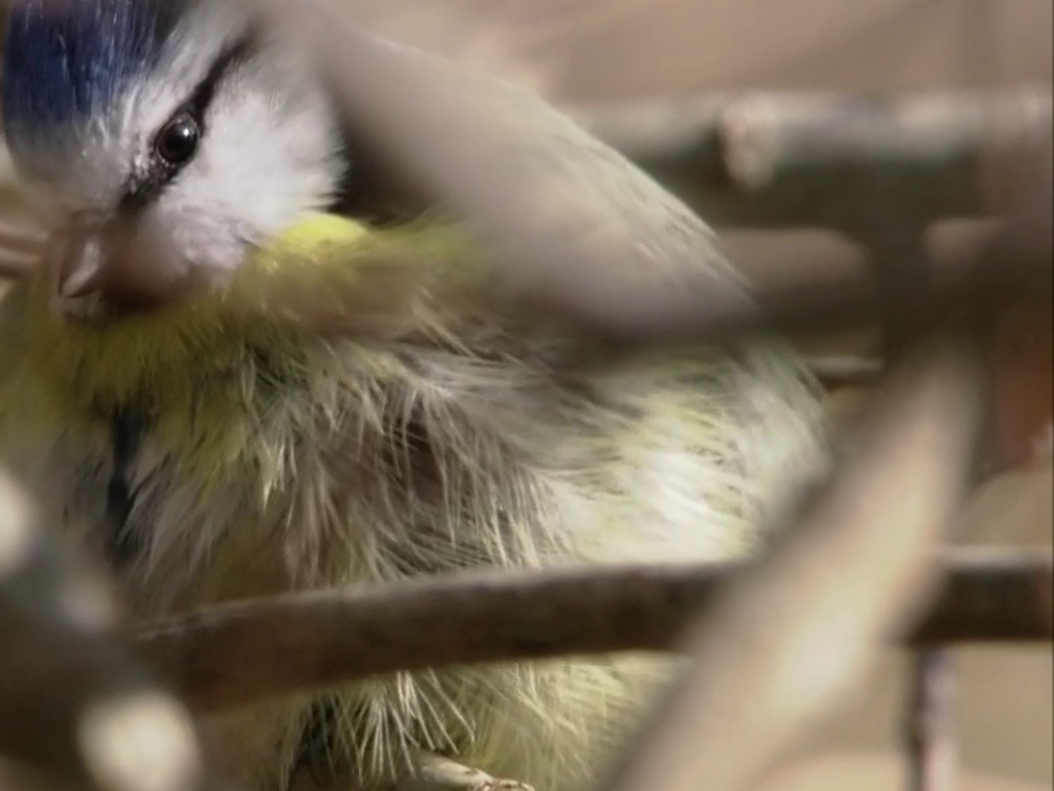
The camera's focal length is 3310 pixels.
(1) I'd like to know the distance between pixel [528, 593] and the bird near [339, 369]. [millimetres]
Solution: 70
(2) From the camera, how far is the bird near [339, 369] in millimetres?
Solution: 231
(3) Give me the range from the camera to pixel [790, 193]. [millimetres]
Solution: 294
